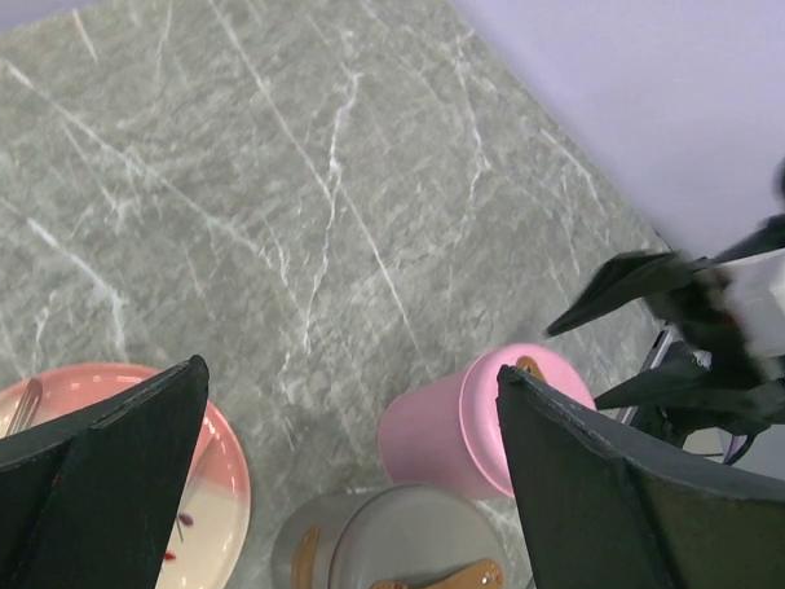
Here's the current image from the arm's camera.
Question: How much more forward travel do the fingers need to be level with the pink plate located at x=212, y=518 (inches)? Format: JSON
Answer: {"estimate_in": 1.6}

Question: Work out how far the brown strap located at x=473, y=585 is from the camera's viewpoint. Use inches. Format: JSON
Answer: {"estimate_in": 10.9}

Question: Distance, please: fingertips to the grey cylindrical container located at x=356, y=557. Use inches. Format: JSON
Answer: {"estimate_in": 6.3}

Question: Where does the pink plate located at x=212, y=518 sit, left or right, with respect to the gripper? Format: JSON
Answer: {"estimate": "left"}

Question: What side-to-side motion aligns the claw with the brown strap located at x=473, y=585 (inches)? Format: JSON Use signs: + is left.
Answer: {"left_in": -2.5}

